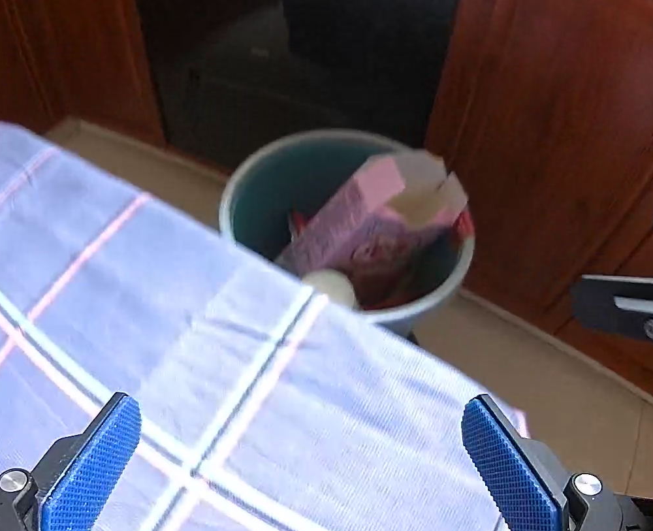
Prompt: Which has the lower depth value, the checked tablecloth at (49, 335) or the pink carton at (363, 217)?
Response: The checked tablecloth

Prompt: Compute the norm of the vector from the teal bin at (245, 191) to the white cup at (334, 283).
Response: 126 millimetres

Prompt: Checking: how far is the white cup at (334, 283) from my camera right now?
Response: 361 millimetres

